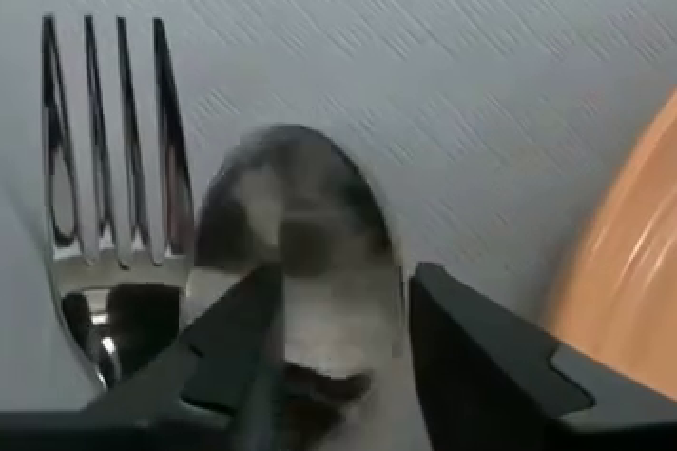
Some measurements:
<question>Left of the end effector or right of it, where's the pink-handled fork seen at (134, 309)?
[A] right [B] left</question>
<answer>[B]</answer>
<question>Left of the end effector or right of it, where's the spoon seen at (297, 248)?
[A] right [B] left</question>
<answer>[B]</answer>
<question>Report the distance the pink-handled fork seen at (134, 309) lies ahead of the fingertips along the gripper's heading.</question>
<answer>11 mm</answer>
